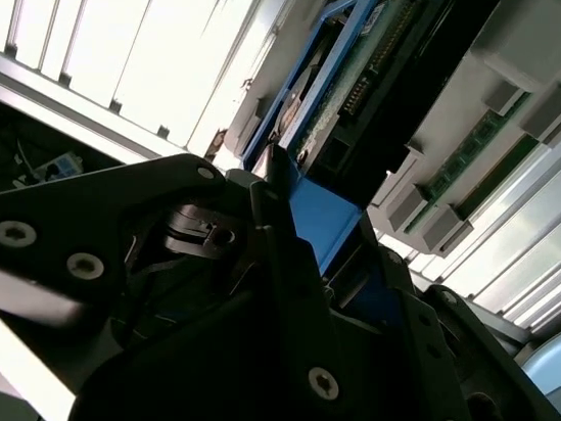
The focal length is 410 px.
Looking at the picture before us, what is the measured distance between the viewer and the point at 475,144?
0.945ft

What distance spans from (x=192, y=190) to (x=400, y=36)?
76mm

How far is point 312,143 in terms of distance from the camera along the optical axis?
138mm

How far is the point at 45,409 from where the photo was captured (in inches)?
2.48

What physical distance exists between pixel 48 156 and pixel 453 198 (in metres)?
1.225

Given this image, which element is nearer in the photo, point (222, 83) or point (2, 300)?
point (2, 300)

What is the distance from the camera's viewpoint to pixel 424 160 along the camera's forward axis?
0.311 metres

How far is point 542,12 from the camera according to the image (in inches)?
5.43

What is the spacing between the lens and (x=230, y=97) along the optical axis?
0.984 ft

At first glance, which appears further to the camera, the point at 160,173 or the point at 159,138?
the point at 159,138

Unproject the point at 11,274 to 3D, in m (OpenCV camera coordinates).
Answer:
(-0.042, 0.010, 0.061)

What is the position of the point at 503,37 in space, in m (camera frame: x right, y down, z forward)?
(0.078, -0.061, 0.144)

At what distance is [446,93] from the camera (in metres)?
0.289

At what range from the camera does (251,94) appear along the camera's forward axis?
0.294 metres

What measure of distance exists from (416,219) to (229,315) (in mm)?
260

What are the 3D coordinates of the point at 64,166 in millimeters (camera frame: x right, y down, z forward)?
(-655, -135, 1208)

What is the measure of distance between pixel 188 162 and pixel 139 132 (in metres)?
0.224

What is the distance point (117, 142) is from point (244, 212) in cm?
24.1

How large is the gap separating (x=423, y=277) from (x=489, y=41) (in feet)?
0.884

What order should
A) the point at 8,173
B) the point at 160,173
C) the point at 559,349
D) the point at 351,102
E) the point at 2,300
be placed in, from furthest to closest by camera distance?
the point at 8,173 > the point at 559,349 > the point at 351,102 > the point at 160,173 > the point at 2,300

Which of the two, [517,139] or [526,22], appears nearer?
[526,22]

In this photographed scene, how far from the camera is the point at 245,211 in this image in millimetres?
115

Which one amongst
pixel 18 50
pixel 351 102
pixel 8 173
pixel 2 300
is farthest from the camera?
pixel 8 173
